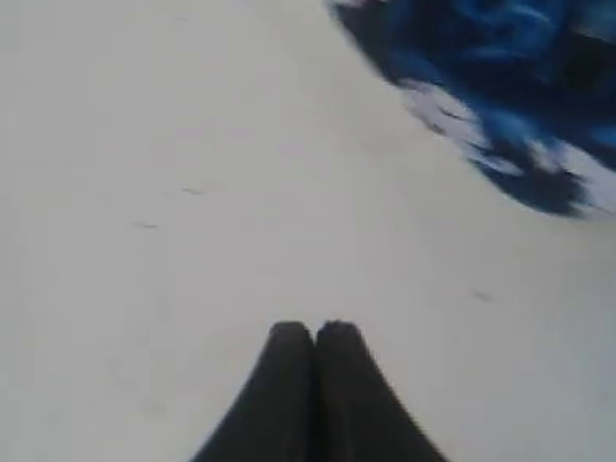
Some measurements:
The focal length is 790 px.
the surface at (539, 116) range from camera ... 0.324 m
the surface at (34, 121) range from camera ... 0.389 m
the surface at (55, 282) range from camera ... 0.351 m
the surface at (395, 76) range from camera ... 0.337 m
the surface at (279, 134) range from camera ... 0.355 m
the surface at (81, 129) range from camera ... 0.381 m
